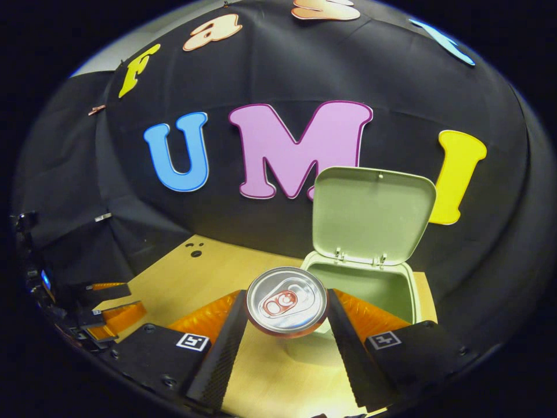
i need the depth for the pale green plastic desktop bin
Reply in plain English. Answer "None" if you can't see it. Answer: It's about 34.8cm away.
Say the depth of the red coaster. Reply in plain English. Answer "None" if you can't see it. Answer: None
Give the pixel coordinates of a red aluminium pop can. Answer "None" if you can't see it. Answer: (286, 301)
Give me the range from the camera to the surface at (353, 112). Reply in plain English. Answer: Approximately 32.5cm.
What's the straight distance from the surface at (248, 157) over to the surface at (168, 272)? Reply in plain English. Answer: Straight line: 60.5cm.
